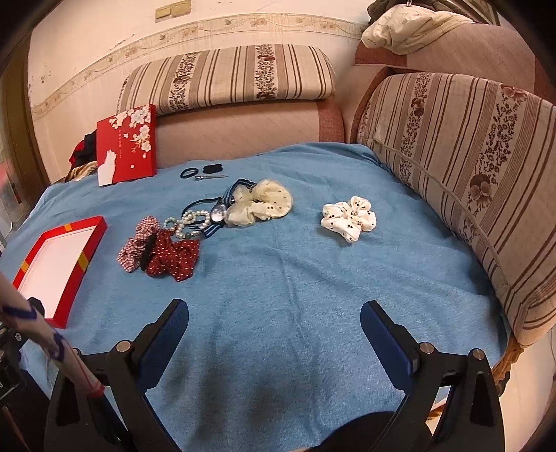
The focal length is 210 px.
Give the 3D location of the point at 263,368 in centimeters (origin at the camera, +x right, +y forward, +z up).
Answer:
(-1.1, 18.5, -12.7)

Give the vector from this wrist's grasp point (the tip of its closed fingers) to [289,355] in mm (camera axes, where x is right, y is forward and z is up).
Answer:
(14, 64, -80)

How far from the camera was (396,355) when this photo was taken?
6.6 centimetres

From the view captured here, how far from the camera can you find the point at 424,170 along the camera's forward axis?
0.372 metres

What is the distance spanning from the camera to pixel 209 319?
0.227 meters

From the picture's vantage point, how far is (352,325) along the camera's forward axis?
21.0 cm

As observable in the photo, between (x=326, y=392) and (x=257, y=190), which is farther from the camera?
(x=257, y=190)

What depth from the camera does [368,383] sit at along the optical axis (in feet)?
0.532

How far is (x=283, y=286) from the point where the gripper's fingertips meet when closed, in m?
0.133

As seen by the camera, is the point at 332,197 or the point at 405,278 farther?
the point at 332,197

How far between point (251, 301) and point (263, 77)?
0.621m

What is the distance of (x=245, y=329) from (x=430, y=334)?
0.220m

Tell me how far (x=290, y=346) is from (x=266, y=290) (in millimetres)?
78

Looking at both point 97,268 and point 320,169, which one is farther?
point 320,169

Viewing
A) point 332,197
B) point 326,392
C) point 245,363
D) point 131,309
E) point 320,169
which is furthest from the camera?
point 320,169

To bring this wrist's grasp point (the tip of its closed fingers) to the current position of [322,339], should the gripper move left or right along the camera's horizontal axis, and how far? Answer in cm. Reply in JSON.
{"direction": "right", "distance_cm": 4.9}

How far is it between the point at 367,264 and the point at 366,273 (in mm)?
17

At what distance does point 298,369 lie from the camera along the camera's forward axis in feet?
0.594

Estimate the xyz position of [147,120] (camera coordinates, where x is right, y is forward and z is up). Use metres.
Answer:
(-0.379, 0.480, 0.358)

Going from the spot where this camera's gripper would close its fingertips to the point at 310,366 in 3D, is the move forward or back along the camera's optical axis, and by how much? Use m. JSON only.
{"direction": "forward", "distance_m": 0.053}

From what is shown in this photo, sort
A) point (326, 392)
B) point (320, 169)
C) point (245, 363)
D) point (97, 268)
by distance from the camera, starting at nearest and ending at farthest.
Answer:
point (326, 392) < point (245, 363) < point (97, 268) < point (320, 169)

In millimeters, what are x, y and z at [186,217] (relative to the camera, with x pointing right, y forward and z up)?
(-167, 376, 42)

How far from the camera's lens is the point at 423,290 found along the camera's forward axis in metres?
0.227

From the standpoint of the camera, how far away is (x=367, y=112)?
55.5cm

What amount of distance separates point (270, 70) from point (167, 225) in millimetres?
556

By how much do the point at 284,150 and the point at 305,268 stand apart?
48.9 cm

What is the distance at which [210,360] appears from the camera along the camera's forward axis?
0.622ft
